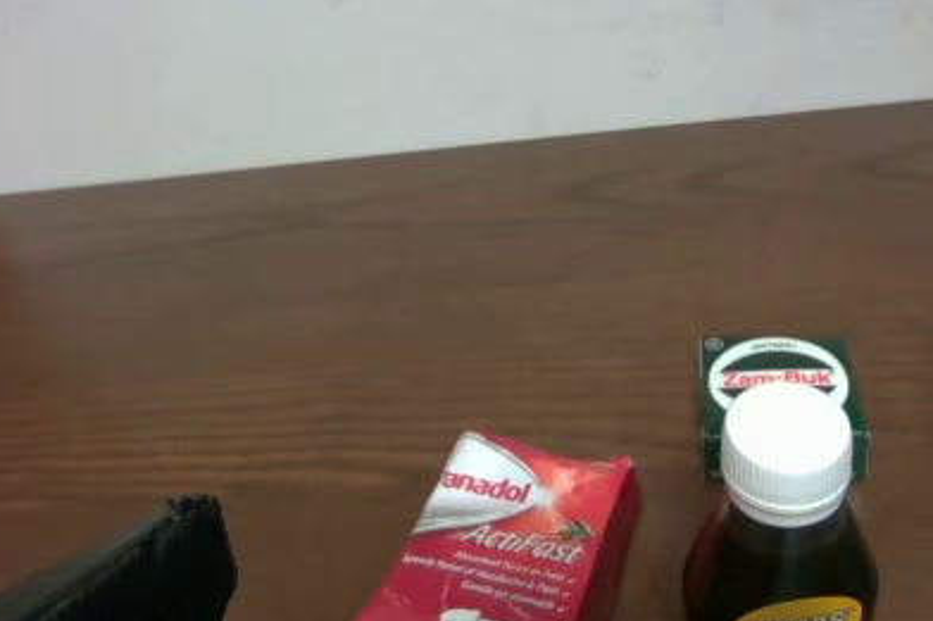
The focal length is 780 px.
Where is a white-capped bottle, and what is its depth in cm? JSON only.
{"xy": [786, 538], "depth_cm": 18.2}
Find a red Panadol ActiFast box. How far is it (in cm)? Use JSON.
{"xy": [501, 555], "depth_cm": 25.0}
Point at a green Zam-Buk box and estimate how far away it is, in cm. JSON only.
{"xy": [777, 358], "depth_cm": 32.8}
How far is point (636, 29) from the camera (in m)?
0.570
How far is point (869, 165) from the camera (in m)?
0.520
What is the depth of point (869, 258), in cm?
42.9
